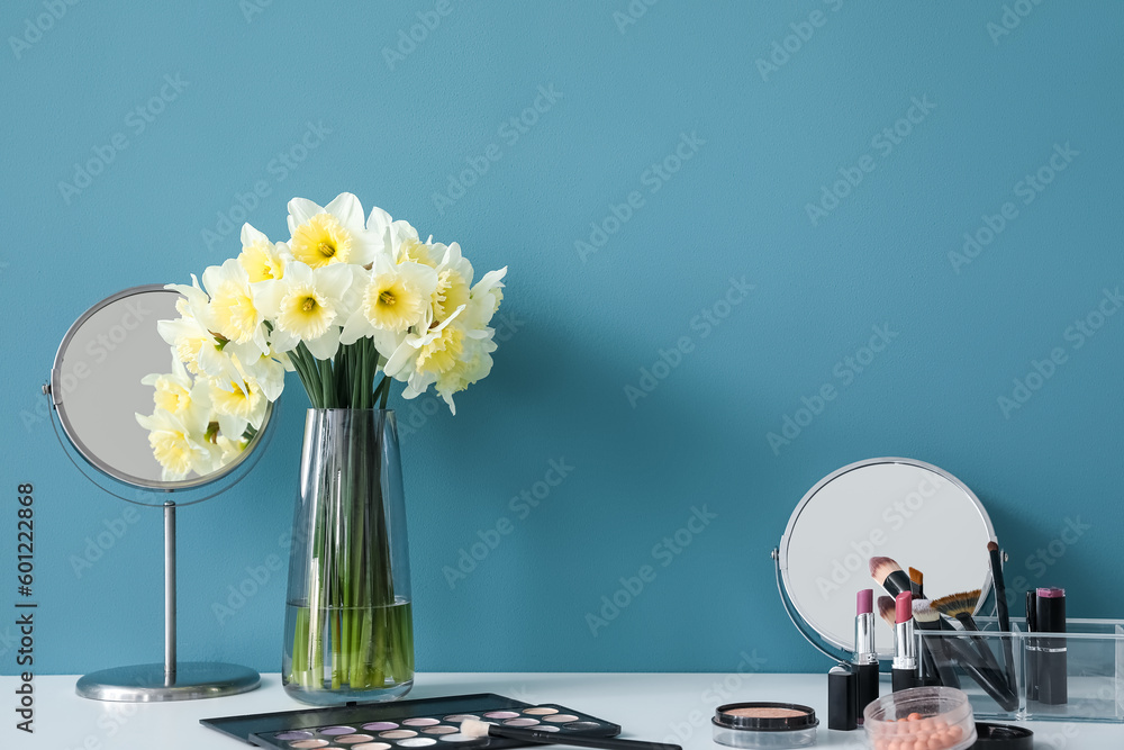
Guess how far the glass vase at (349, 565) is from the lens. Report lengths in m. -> 1.25 m
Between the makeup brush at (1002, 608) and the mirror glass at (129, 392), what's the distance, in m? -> 0.71 m
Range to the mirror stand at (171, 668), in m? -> 1.32 m
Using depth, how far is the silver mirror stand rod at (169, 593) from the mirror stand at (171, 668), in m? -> 0.06 m
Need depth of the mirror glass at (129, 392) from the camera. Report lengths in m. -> 1.34 m
